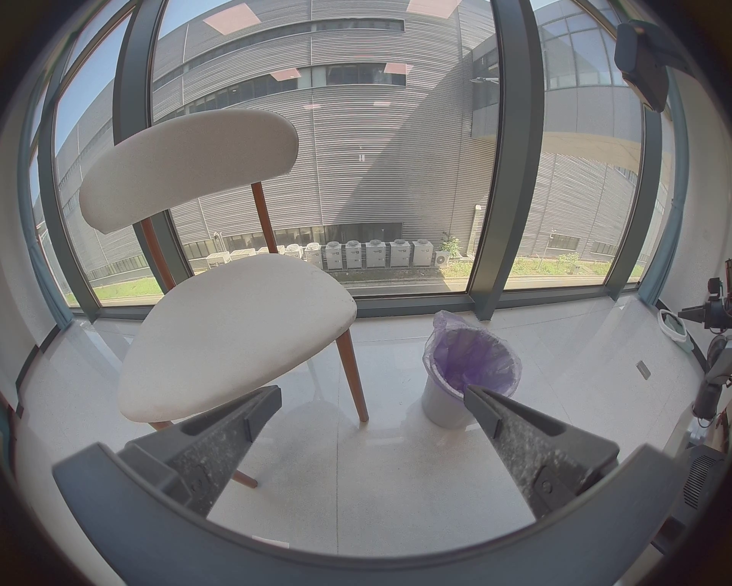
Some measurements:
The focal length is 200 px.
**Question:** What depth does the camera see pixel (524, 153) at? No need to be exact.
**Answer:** ~45 cm

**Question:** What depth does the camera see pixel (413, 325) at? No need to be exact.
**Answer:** ~83 cm

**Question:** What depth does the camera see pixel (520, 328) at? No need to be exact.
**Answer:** ~78 cm

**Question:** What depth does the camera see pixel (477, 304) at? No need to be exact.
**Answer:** ~85 cm

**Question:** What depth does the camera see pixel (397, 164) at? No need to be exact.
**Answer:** ~62 cm

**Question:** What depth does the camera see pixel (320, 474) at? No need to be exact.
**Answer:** ~40 cm

